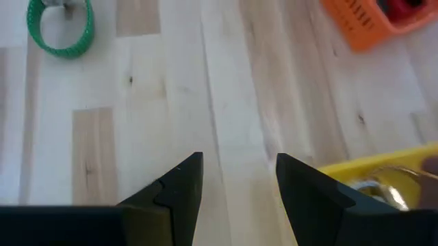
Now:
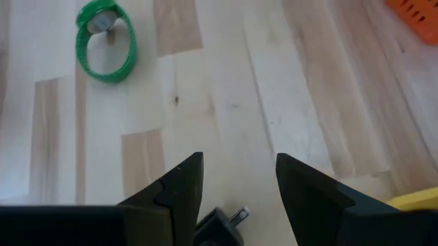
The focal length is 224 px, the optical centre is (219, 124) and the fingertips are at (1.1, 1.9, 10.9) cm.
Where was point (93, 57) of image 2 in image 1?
[47, 30]
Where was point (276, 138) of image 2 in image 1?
[220, 121]
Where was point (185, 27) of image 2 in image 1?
[146, 11]
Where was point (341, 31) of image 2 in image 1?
[287, 31]
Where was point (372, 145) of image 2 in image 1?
[300, 133]
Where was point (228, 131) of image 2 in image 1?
[177, 113]
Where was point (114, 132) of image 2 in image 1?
[66, 106]
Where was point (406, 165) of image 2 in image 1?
[324, 151]
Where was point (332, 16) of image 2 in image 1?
[281, 16]
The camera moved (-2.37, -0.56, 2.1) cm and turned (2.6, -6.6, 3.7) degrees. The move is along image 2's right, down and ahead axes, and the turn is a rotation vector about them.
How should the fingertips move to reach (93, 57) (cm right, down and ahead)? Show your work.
Same point in image 1: (47, 30)
Lens distortion: small
With the camera's turn undone = (47, 30) rotated by (-2.6, 6.6, -3.7) degrees = (82, 58)
Disparity in x = 82 − 93 = -11 px
Pixels from centre = 82 − 219 = -137 px
Depth = (focal length × move right − pixels from centre × move ahead) / disparity = (224 × (-2.37) − (-137) × 2.1) / (-11) = (-530.88 − (-287.7)) / (-11) = -243.18 / (-11) = 22.1 cm
Right of the camera ≈ -12.6 cm
Down from the camera ≈ -6.7 cm
From the fingertips = (right, down, depth) − fingertips = (-12.6, -6.7, 22.1) − (1.1, 1.9, 10.9) = (-13.7, -8.6, 11.2) cm
Between the fingers? no
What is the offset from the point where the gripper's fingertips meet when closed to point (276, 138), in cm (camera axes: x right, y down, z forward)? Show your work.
Same point in image 1: (220, 121)
Lens distortion: small
With the camera's turn undone = (220, 121) rotated by (-2.6, 6.6, -3.7) degrees = (246, 130)
Disparity in x = 246 − 276 = -30 px
Pixels from centre = 246 − 219 = 27 px
Depth = (focal length × move right − pixels from centre × move ahead) / disparity = (224 × (-2.37) − 27 × 2.1) / (-30) = (-530.88 − 56.7) / (-30) = -587.58 / (-30) = 19.6 cm
Right of the camera = (x − centre x) × depth / focal length = (276 − 219) × 19.6 / 224 = 5.0 cm
Down from the camera = (y − centre y) × depth / focal length = (138 − 124) × 19.6 / 224 = 1.2 cm
From the fingertips = (right, down, depth) − fingertips = (5.0, 1.2, 19.6) − (1.1, 1.9, 10.9) = (3.9, -0.7, 8.7) cm
Between the fingers? no
